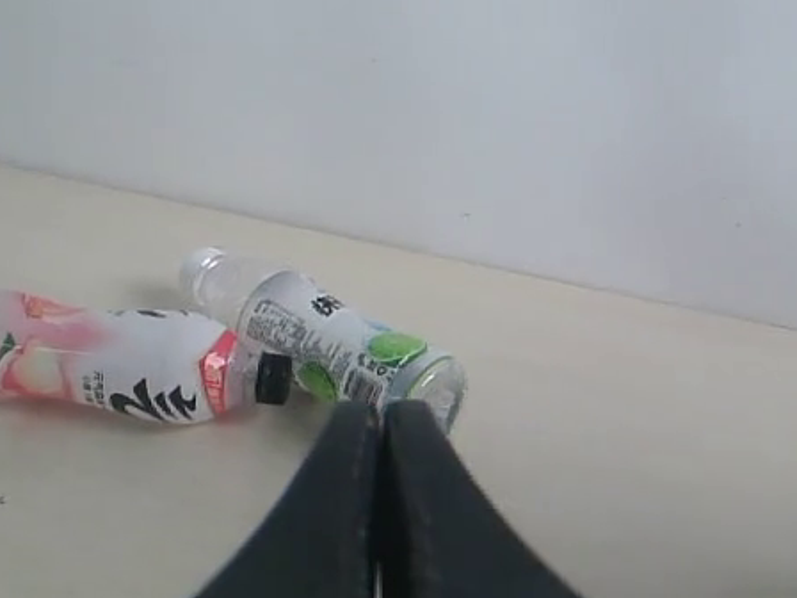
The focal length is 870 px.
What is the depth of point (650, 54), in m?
0.655
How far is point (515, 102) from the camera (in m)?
0.699
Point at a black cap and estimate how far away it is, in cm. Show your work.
Pixel: (274, 371)
Edges: (270, 405), (277, 355)
Span in the image = sqrt((277 - 270)^2 + (405 - 355)^2) = 50 px
Real span ≈ 2.9 cm
Depth = focal length * real span / span in the image = 870 * 2.9 / 50 = 50.5 cm
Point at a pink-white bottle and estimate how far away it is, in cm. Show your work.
Pixel: (143, 363)
Edges: (108, 410), (121, 311)
Span in the image = sqrt((121 - 108)^2 + (410 - 311)^2) = 100 px
Real span ≈ 5.8 cm
Depth = focal length * real span / span in the image = 870 * 5.8 / 100 = 50.5 cm
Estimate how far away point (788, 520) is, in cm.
51.9
